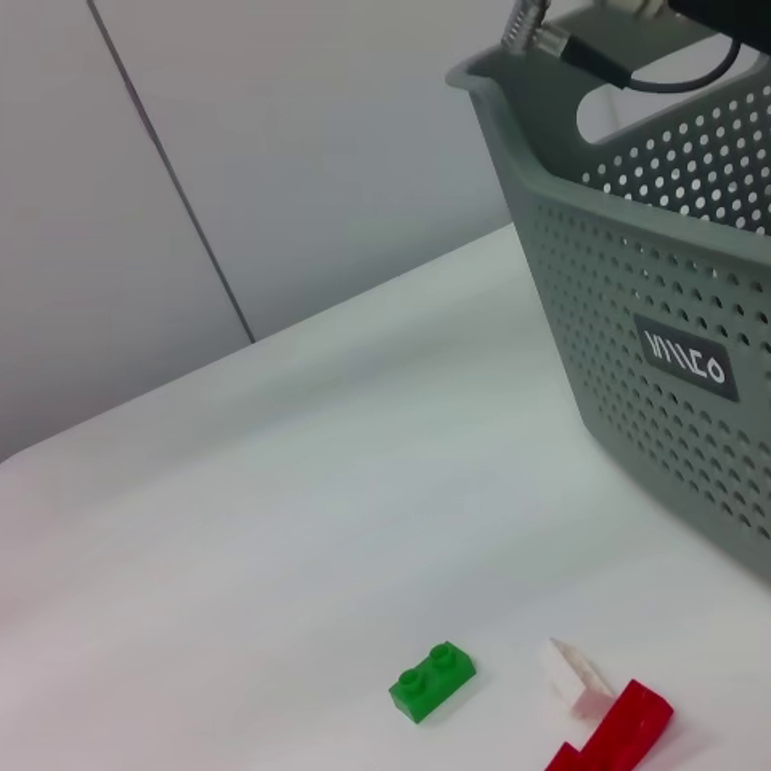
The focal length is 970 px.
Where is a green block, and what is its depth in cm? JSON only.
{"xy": [424, 686], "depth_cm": 37.4}
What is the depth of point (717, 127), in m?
0.509
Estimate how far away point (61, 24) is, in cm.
69.1
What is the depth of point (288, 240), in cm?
80.5
